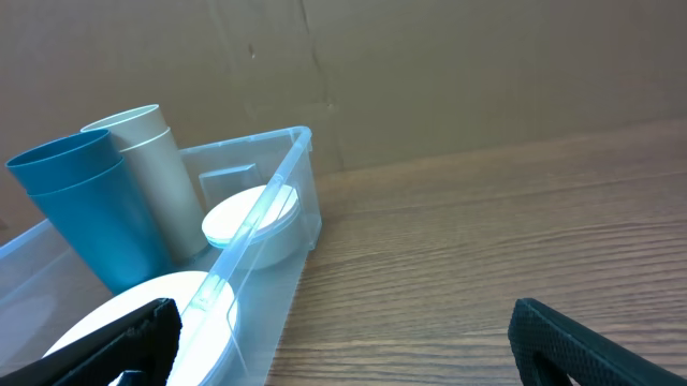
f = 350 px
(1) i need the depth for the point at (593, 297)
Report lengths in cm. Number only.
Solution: 28.7
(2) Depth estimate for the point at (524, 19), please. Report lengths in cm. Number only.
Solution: 50.1
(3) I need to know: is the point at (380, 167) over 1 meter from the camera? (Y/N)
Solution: N
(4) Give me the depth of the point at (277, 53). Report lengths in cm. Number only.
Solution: 56.4
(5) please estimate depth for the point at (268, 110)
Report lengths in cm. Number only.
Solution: 61.3
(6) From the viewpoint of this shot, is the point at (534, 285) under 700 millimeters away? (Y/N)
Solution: Y
